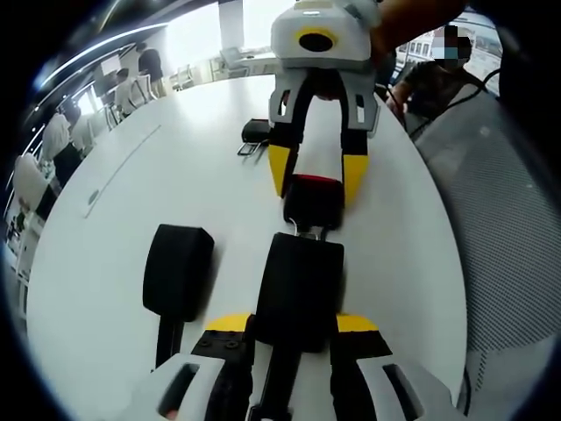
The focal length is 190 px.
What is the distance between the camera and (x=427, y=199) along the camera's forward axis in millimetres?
180

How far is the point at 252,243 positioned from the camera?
6.12 inches

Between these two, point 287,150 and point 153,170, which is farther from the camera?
point 153,170

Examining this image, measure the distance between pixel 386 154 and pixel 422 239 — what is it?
0.443 feet

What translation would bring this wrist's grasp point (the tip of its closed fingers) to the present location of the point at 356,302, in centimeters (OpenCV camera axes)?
(4.8, 0.1, 1.0)

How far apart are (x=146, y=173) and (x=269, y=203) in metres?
0.221

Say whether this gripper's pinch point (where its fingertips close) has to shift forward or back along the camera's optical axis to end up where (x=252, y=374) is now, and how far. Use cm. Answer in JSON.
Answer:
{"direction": "back", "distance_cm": 1.9}

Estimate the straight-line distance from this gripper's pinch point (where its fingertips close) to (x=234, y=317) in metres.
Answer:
0.041

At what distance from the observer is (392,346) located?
10.2 centimetres

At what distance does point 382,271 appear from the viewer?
0.137 meters

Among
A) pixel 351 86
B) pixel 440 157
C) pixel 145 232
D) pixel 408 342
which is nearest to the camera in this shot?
pixel 408 342

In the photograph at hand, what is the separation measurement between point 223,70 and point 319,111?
3863mm

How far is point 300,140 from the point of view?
0.539 ft

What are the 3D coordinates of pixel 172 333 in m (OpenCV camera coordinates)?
(-0.091, 0.086, 0.105)

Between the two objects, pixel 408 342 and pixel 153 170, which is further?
pixel 153 170

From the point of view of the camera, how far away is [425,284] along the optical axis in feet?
0.413

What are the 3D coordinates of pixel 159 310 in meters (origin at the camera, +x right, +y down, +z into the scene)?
(-0.096, 0.065, 0.103)

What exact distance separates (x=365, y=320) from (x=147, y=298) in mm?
154

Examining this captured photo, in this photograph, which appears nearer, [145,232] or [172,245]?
[172,245]

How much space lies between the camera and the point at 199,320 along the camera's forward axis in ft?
0.387

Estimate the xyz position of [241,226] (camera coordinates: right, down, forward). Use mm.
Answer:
(-43, 3, 165)

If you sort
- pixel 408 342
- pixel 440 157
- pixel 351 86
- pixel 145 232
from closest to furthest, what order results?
pixel 408 342, pixel 351 86, pixel 145 232, pixel 440 157

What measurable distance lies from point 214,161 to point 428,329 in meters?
0.298

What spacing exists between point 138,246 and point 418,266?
0.283 m

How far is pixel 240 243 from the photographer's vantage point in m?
0.155

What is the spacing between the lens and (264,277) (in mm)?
110

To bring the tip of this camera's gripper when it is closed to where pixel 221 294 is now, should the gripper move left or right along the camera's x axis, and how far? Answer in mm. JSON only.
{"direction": "left", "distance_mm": 56}
